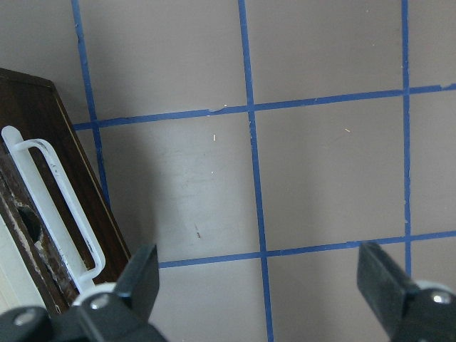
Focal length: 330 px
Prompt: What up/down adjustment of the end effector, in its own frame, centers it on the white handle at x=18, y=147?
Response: up: 0.023m

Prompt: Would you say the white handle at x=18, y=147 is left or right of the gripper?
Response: left

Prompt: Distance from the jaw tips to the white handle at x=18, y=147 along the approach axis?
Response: about 0.182m

